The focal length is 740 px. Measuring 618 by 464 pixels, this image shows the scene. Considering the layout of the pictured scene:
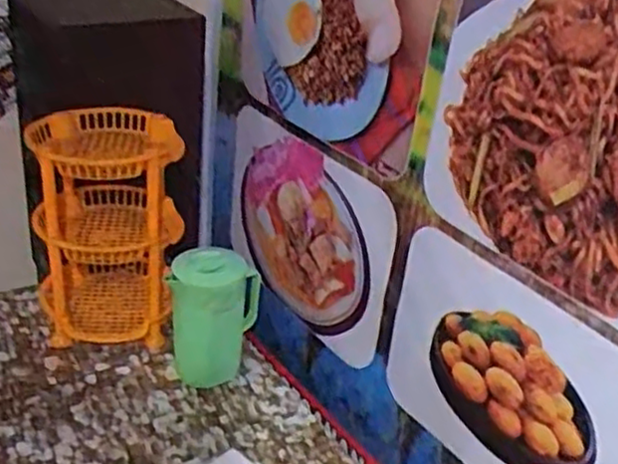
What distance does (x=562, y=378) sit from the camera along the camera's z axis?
113.8 cm

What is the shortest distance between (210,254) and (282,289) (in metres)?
0.592

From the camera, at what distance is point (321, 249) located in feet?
5.284

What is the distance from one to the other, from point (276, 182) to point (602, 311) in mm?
838

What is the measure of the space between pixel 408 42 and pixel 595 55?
41.6 cm

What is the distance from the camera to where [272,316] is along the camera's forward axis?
169.0cm

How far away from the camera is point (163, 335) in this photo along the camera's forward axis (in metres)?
1.207

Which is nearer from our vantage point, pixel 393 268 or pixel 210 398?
pixel 210 398

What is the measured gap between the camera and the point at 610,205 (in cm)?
99.9

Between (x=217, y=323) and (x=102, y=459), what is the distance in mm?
243

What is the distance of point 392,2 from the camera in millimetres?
1299

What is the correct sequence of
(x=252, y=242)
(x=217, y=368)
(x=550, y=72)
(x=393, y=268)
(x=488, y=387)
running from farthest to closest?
(x=252, y=242), (x=393, y=268), (x=488, y=387), (x=217, y=368), (x=550, y=72)

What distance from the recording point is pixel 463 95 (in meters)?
1.177

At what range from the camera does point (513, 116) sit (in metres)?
1.089

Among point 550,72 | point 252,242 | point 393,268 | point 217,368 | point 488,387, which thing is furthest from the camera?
point 252,242

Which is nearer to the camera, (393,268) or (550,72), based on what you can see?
(550,72)

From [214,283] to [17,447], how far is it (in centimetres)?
34.5

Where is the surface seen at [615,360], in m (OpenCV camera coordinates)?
(0.496, 0.209, 1.181)

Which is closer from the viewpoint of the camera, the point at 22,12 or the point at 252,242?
the point at 22,12

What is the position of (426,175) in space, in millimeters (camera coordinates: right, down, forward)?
(203, -97, 1269)

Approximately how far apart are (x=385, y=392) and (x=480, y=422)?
269 millimetres

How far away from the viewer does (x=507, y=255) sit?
3.847 feet

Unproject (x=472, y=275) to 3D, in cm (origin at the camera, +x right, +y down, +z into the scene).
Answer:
(27.9, 7.4, 125.1)
